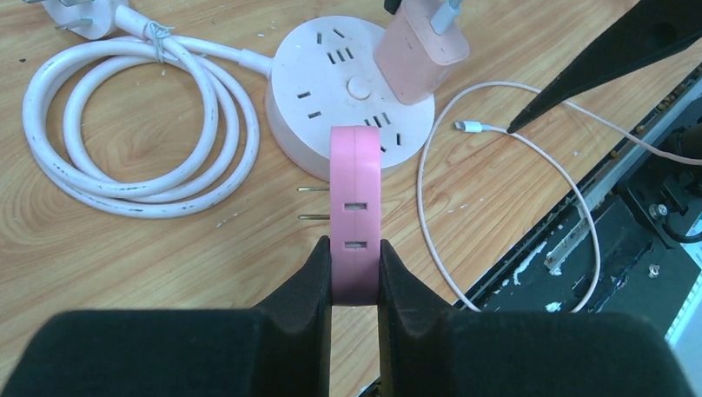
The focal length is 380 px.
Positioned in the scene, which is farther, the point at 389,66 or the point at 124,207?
the point at 389,66

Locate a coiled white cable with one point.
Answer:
[116,135]

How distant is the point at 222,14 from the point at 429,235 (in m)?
0.191

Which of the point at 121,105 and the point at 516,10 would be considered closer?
the point at 121,105

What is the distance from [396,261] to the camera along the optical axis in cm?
11.7

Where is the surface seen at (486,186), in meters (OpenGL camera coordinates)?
(0.097, 0.009, -0.265)

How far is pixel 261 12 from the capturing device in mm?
246

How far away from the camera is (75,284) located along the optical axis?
17.4cm

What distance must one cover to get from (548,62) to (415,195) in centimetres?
19.5

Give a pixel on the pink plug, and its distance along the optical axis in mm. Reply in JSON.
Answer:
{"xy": [355, 205], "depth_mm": 122}

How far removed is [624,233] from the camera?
11.68 inches

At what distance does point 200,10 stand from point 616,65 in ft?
0.736

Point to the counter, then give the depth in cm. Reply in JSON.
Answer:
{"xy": [73, 274], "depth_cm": 17.5}

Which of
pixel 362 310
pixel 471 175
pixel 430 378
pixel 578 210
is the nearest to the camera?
pixel 430 378

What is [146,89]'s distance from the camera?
20.9 cm

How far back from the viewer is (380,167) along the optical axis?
120mm

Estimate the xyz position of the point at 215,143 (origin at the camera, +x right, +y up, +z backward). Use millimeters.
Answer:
(-76, 31, -213)

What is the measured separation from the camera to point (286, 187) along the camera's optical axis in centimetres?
21.8

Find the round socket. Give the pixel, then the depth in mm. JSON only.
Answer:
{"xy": [321, 83], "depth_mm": 211}

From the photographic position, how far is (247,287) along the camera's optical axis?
0.196 metres

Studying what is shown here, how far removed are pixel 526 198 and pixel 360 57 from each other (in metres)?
0.158
